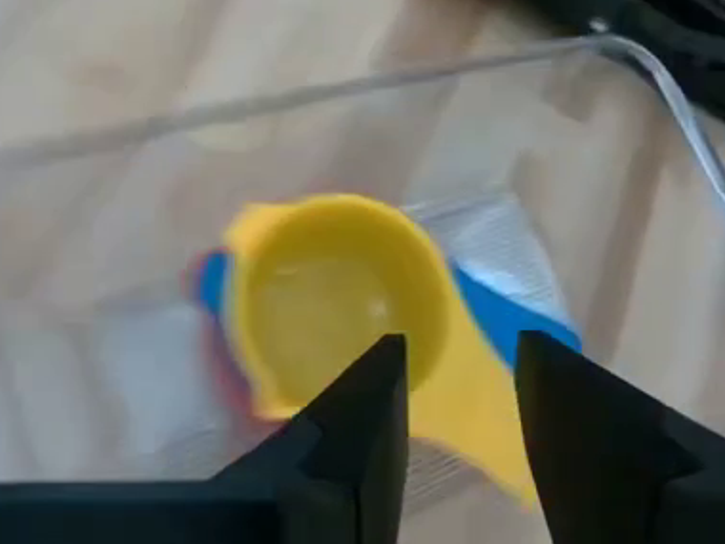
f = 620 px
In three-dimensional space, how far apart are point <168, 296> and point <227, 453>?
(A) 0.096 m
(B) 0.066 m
(B) 0.066 m
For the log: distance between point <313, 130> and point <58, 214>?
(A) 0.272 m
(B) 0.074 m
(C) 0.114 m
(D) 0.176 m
(C) 0.114 m
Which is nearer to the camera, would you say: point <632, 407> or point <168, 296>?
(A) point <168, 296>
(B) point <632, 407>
(B) point <632, 407>
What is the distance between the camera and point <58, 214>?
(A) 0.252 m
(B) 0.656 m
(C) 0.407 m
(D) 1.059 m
(A) 0.252 m
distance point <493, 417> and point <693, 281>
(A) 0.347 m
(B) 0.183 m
(B) 0.183 m
